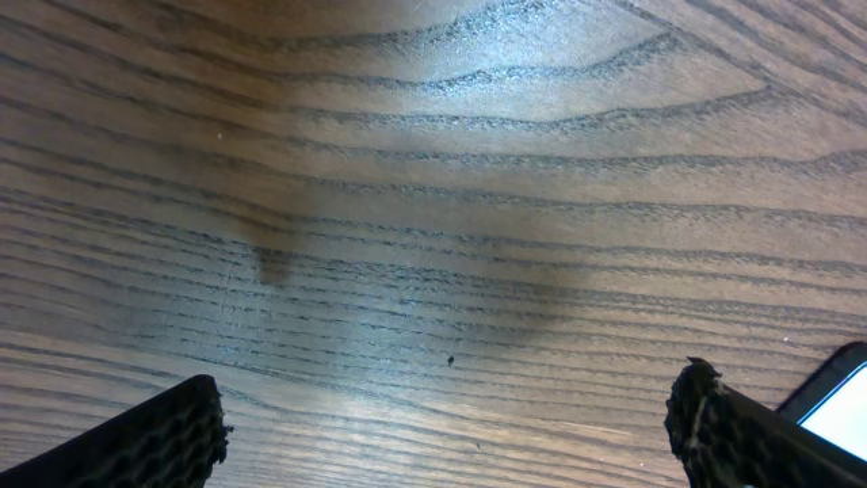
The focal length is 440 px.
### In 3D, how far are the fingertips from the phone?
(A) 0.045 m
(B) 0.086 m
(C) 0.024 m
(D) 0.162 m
D

